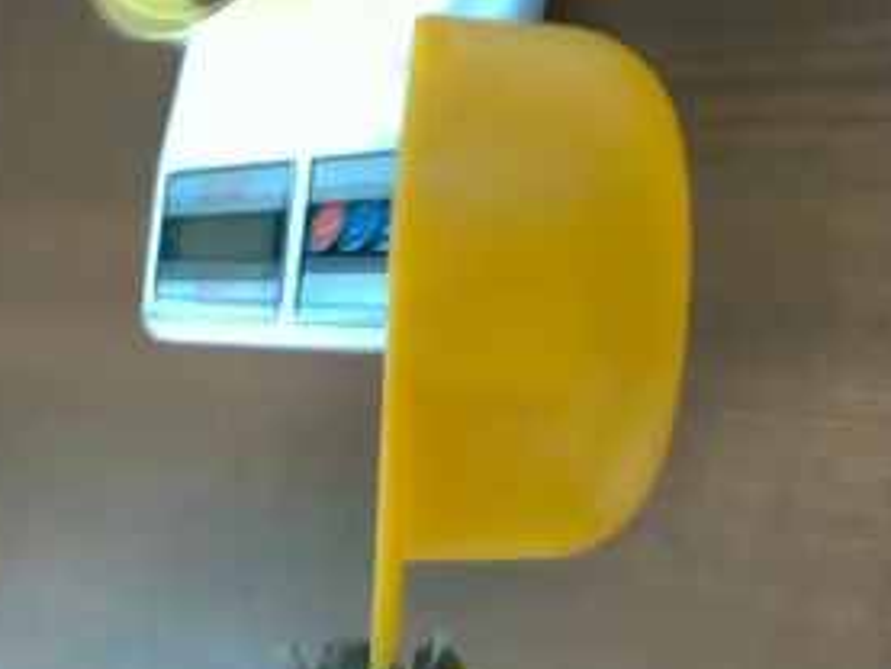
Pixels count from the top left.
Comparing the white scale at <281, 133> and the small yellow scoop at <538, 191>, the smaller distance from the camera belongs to the small yellow scoop.
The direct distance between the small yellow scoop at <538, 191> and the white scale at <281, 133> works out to 27.0 centimeters.
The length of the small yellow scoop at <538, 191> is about 5.6 centimeters.
